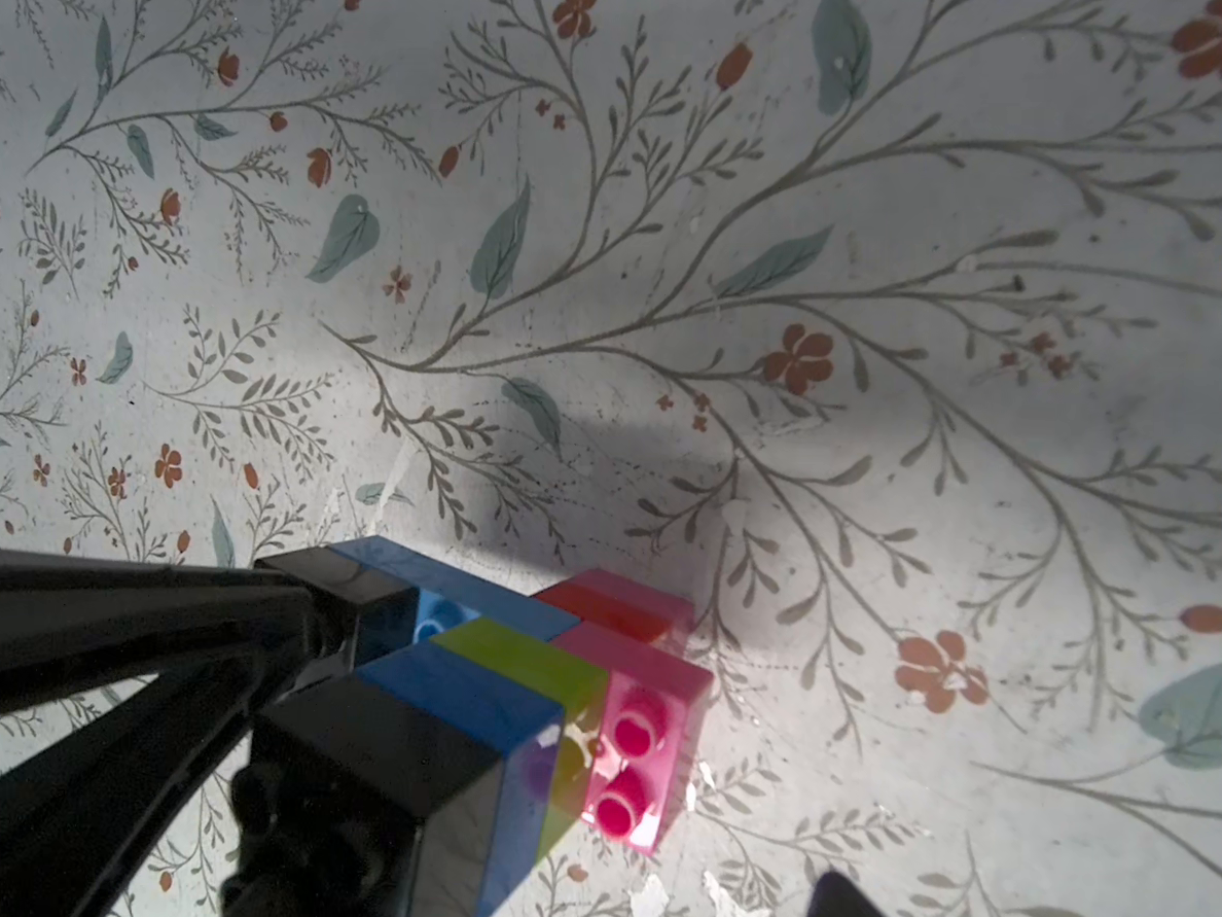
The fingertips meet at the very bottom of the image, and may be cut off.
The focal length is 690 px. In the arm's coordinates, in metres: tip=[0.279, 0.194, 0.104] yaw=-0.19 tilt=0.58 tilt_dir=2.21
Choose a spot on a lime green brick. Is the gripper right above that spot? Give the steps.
Lime green brick: at (516, 658)
Going straight down, the gripper lands at: (666, 777)
Error right in the picture ≈ -0.025 m
Error up in the picture ≈ 0.022 m
Picture right, in the arm's axes = (cos(yaw), sin(yaw)) = (cos(-0.19), sin(-0.19)) = (0.982, -0.189)
Picture up, in the arm's axes = (-sin(yaw), cos(yaw)) = (0.189, 0.982)
Move = error right * picture right + error up * picture up = -0.025 * (0.982, -0.189) + 0.022 * (0.189, 0.982) = (-0.020, 0.026) m
New position = tip + move = (0.279, 0.194) + (-0.020, 0.026) = (0.259, 0.220) m
Distance to move = sqrt((-0.020)^2 + 0.026^2) = 0.033 m
Lined up (within 0.02 m)? 0.033 >= 0.02, so no
